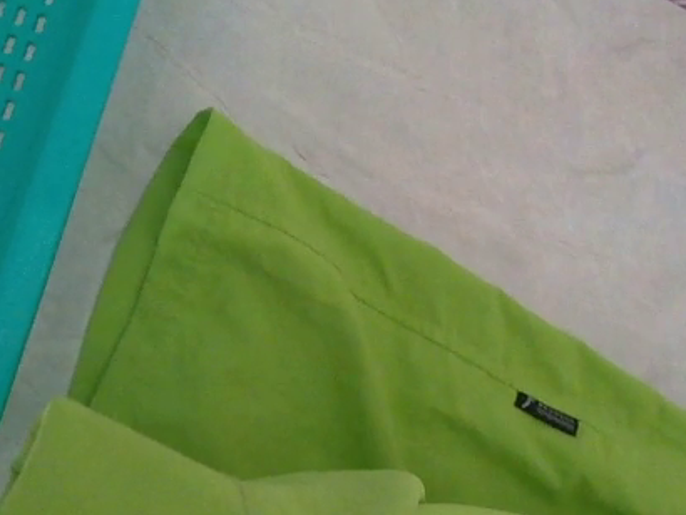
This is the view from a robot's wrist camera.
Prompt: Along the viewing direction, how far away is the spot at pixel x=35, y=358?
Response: 285 mm.

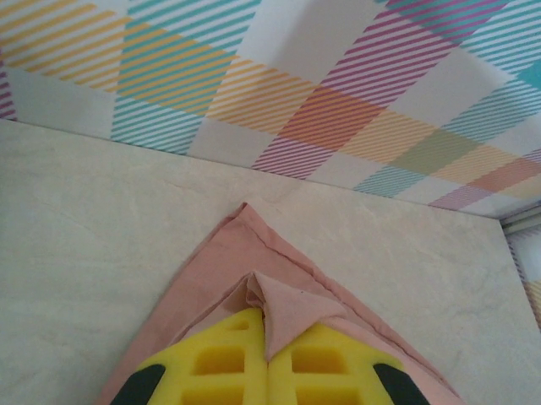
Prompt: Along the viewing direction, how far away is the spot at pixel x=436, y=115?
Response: 372 mm.

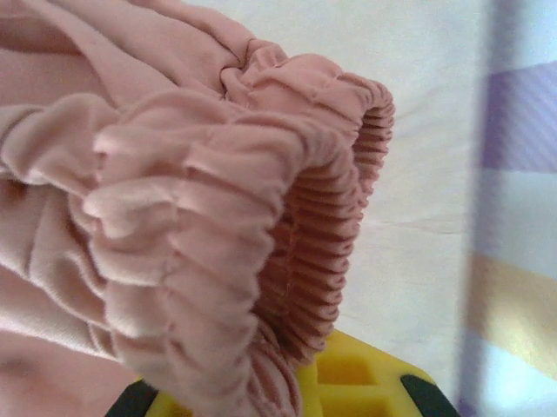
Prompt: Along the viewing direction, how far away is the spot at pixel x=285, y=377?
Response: 64 mm.

